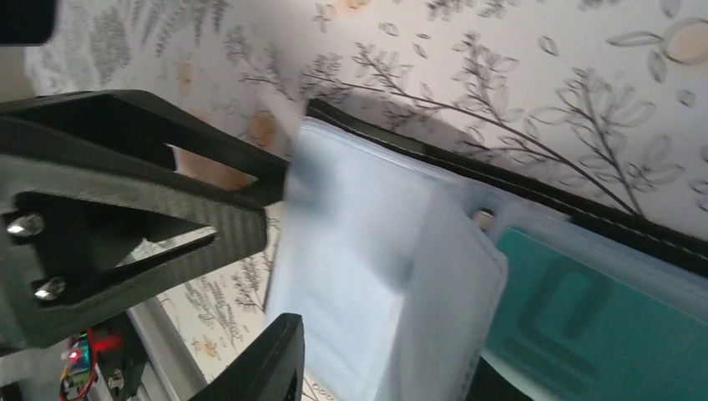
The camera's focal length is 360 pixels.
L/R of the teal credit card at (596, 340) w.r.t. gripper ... Right.
